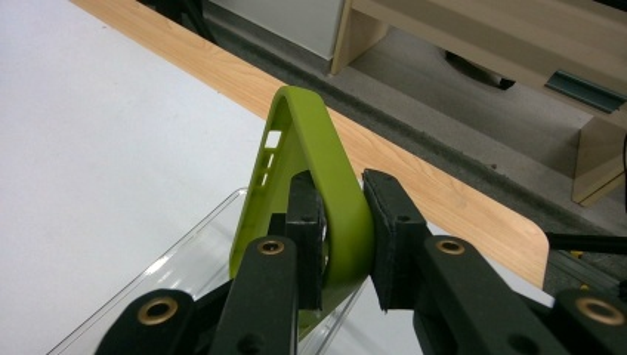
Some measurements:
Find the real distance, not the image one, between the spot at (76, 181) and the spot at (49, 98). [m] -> 0.127 m
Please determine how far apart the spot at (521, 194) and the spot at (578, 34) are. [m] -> 0.572 m
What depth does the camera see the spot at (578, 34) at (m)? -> 0.945 m
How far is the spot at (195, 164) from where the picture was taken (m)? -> 0.309 m
